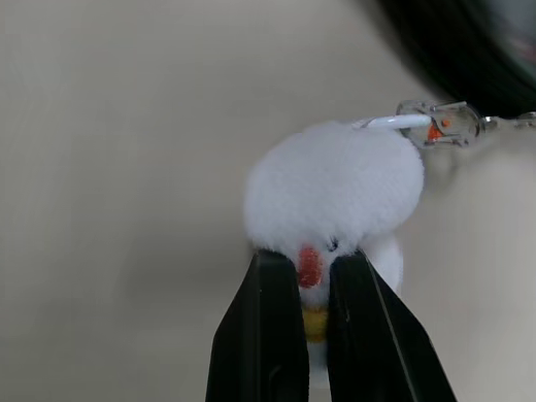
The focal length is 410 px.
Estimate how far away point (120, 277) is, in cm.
9.4
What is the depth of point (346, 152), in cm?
9.0
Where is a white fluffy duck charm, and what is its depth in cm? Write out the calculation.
Location: (329, 194)
Edge pixels: (312, 382), (341, 123)
Size in the image = sqrt((341 - 312)^2 + (382 - 123)^2) = 261 px
Physical size: about 5.8 cm
Distance from the camera = focal length * physical size / size in the image = 410 * 5.8 / 261 = 9.1 cm
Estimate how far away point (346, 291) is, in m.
0.072
